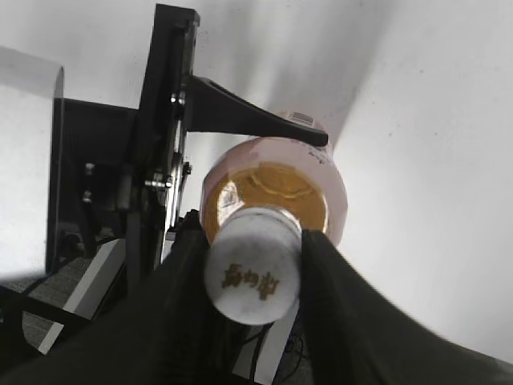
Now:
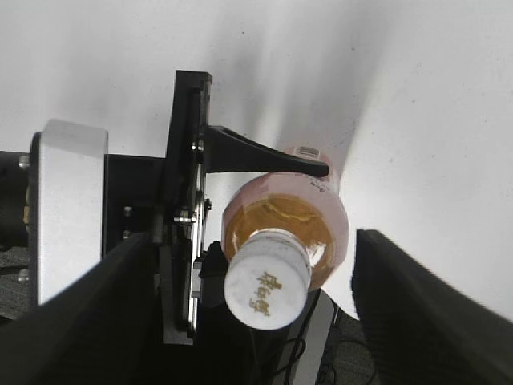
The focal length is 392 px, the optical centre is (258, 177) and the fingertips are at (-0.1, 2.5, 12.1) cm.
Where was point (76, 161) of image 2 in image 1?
[17, 99]
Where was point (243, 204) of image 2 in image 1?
[228, 171]
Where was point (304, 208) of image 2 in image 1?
[301, 181]
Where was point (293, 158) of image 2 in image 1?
[288, 123]
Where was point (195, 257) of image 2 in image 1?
[168, 226]
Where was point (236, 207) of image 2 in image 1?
[220, 174]
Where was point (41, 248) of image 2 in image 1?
out of view
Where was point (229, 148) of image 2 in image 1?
[215, 105]
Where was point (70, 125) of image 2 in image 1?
[13, 53]
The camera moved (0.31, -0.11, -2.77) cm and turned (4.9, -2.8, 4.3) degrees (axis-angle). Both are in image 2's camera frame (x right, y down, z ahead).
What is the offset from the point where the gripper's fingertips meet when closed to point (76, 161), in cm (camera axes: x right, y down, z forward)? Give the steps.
In image 1: (17, 99)
Lens distortion: small
Without the rotation = (17, 99) rotated by (-4.9, 2.8, -4.3) degrees = (41, 152)
Disparity in x = 41 - 76 = -35 px
Pixels from centre = 41 - 258 = -217 px
Depth = (focal length * move right - pixels from centre * move ahead) / disparity = (392 * 0.31 - (-217) * (-2.77)) / (-35) = (121.52 - 601.09) / (-35) = -479.57 / (-35) = 13.7 cm
Right of the camera = (x - centre x) * depth / focal length = (76 - 258) * 13.7 / 392 = -6.4 cm
Down from the camera = (y - centre y) * depth / focal length = (161 - 177) * 13.7 / 392 = -0.6 cm
From the fingertips = (right, down, depth) - fingertips = (-6.4, -0.6, 13.7) - (-0.1, 2.5, 12.1) = (-6.3, -3.1, 1.6) cm
Would closing now pinch that exact spot? no
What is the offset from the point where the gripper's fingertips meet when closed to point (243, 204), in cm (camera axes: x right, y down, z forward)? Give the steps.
In image 1: (228, 171)
Lens distortion: small
Without the rotation = (228, 171) rotated by (-4.9, 2.8, -4.3) degrees = (248, 206)
Disparity in x = 248 - 243 = 5 px, too small to triangulate
Depth by eye ~ 17.8 cm
Right of the camera = (x - centre x) * depth / focal length = (243 - 258) * 17.8 / 392 = -0.7 cm
Down from the camera = (y - centre y) * depth / focal length = (204 - 177) * 17.8 / 392 = 1.2 cm
From the fingertips = (right, down, depth) - fingertips = (-0.7, 1.2, 17.8) - (-0.1, 2.5, 12.1) = (-0.6, -1.3, 5.7) cm
Would closing now pinch that exact spot? no
